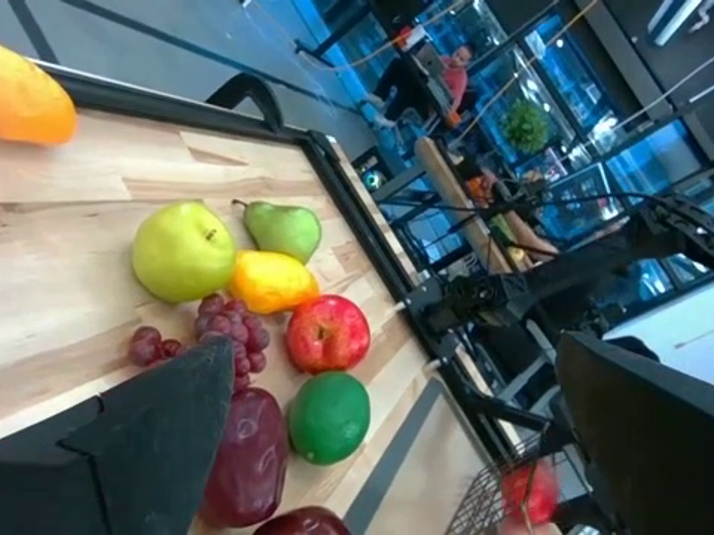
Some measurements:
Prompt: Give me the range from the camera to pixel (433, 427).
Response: 64.8 cm, roughly.

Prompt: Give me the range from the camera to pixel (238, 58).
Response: 308.0 cm, roughly.

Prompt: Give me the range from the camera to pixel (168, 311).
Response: 37.6 cm, roughly.

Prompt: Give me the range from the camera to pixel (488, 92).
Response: 418.9 cm, roughly.

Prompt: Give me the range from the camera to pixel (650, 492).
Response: 7.8 cm, roughly.

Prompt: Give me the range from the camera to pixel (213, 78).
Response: 266.7 cm, roughly.

